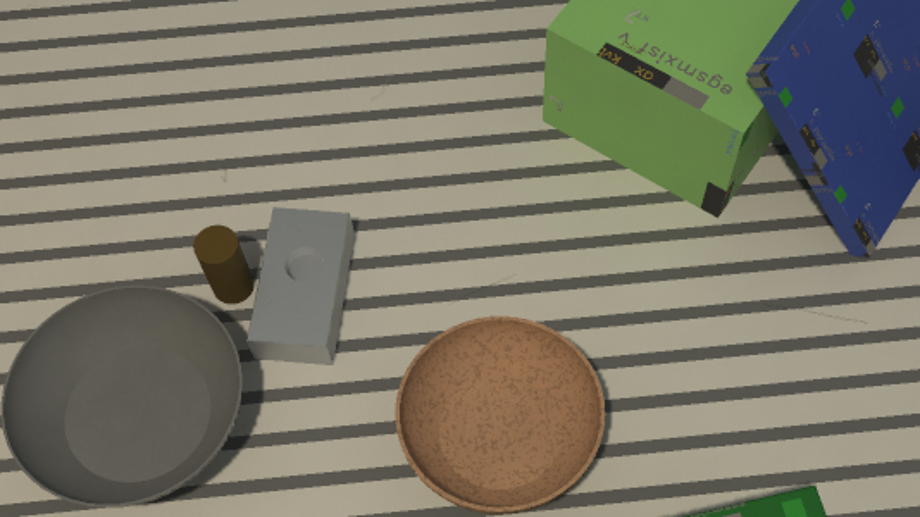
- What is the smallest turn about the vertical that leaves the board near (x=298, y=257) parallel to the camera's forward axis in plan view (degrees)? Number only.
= 10
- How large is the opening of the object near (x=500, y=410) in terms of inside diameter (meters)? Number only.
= 0.08
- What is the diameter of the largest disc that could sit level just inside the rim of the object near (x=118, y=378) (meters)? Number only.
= 0.09
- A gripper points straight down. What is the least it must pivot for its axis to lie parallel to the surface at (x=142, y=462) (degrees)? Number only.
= 90
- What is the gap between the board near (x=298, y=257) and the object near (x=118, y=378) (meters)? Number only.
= 0.01
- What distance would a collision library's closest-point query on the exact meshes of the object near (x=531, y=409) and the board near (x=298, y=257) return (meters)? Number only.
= 0.04
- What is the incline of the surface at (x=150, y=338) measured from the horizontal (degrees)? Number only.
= 41
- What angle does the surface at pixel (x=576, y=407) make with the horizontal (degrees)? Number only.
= 45
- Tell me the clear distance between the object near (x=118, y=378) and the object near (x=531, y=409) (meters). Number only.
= 0.06
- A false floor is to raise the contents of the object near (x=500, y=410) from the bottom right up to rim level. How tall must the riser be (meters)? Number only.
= 0.02
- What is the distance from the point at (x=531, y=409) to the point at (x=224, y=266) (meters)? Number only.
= 0.14
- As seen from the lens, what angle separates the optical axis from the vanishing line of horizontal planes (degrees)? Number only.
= 61
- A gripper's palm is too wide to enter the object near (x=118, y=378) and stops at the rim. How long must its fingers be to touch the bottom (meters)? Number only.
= 0.02
